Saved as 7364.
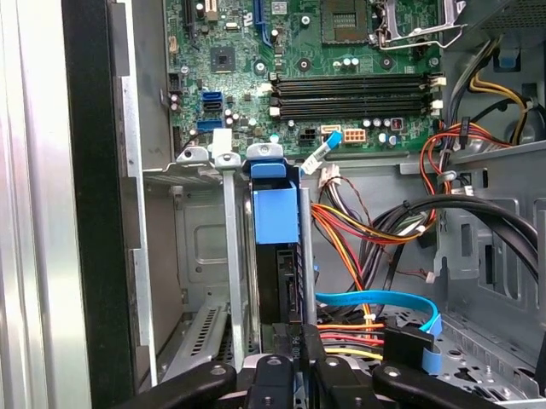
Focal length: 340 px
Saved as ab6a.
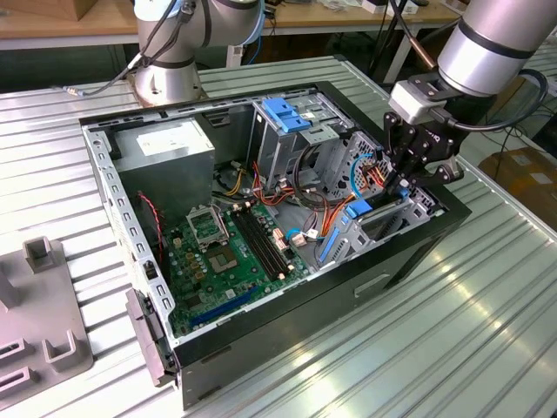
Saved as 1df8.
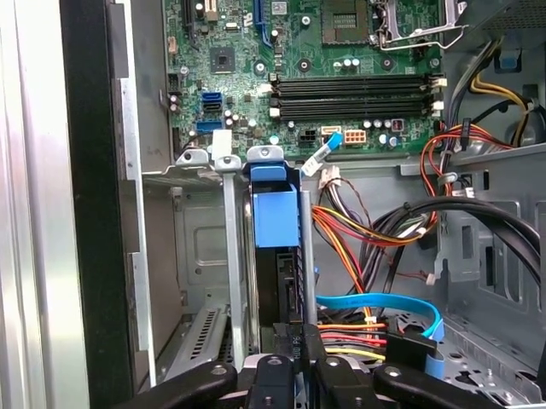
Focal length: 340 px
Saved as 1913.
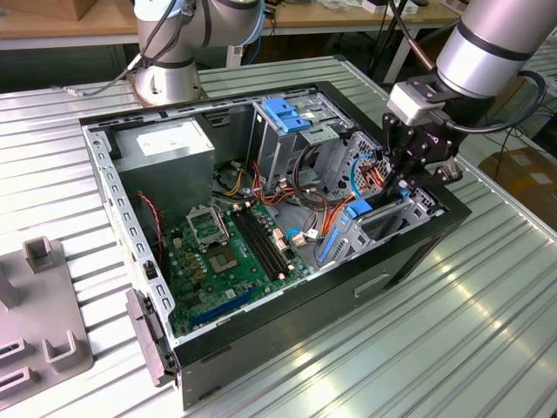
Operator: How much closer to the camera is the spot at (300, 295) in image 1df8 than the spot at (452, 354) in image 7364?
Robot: 59 millimetres
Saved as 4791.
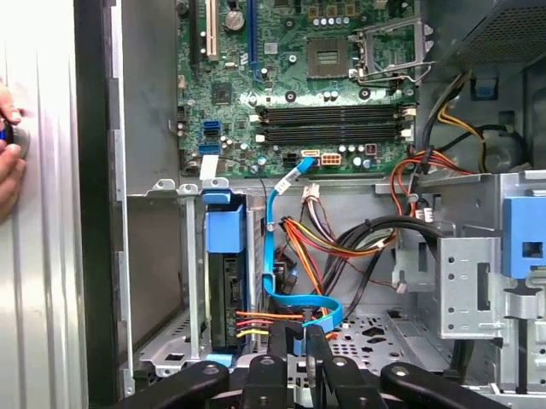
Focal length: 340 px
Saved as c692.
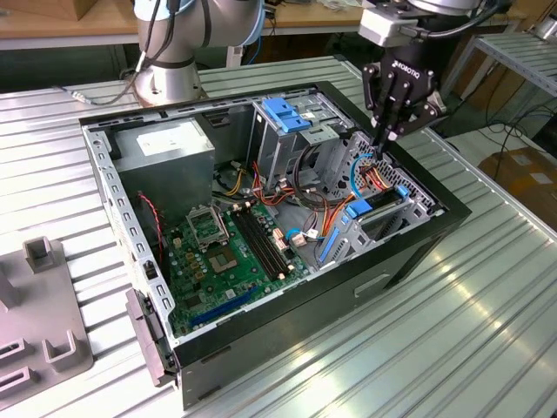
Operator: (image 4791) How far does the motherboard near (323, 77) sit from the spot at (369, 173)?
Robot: approximately 108 millimetres
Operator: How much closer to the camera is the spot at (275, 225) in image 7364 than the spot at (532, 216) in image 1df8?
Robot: 49 millimetres
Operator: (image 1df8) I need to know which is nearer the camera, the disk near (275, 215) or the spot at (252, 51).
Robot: the disk near (275, 215)
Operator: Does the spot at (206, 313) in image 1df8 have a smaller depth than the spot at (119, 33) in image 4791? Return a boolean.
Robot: false
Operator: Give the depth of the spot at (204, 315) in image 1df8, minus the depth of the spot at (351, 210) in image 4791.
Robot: -68 millimetres
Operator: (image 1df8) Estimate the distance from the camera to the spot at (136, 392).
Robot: approximately 147 millimetres
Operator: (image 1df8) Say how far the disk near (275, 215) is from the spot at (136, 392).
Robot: approximately 100 millimetres
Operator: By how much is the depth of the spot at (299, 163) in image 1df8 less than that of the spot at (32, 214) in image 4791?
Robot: 89 millimetres
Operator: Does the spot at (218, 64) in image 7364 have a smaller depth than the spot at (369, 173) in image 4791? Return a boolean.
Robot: true
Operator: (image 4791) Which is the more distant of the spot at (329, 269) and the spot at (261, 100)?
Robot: the spot at (261, 100)
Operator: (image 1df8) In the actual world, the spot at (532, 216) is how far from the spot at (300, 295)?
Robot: approximately 160 millimetres
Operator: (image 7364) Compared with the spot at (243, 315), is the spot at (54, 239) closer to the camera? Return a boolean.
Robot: false
